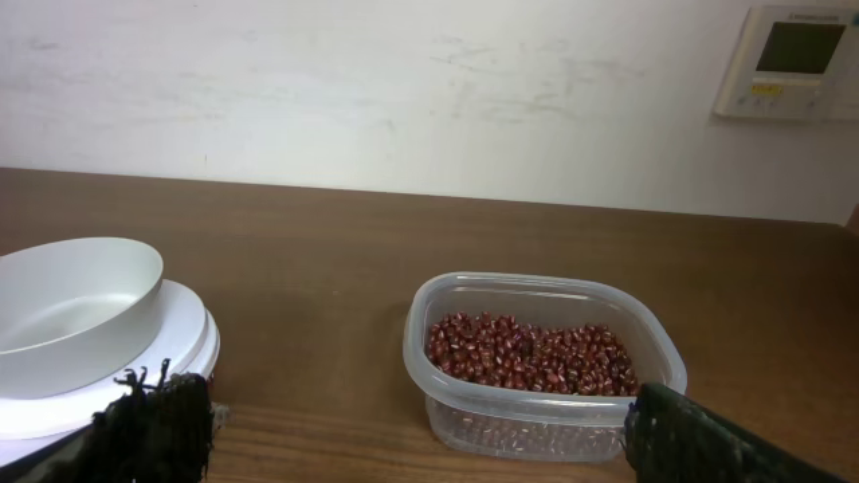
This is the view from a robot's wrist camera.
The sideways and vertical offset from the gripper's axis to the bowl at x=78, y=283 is 253 mm to the left and 87 mm down.
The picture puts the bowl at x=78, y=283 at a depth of 312 mm.
